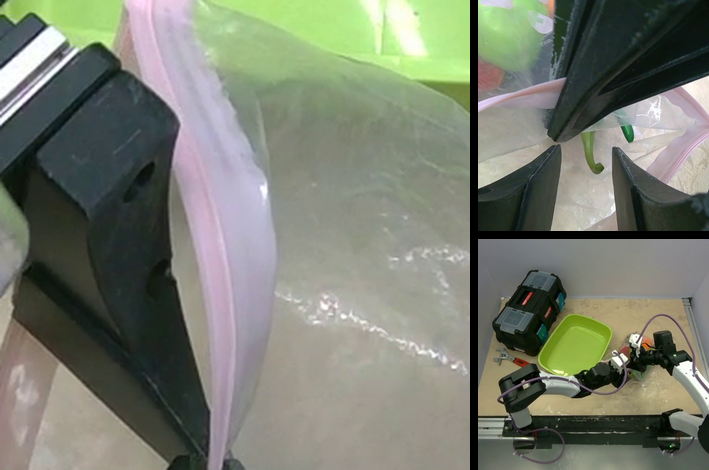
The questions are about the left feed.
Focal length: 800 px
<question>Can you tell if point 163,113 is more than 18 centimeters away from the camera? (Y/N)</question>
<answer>N.</answer>
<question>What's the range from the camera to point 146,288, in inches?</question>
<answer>The camera is 5.6 inches from point 146,288.</answer>
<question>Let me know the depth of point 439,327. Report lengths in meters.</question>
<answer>I'd estimate 0.256 meters.</answer>
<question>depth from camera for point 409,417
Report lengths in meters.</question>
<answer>Close to 0.258 meters.</answer>
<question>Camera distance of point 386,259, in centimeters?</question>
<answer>I'd estimate 24.7 centimeters.</answer>
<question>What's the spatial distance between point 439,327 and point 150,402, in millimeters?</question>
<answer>I'd say 123 millimeters.</answer>
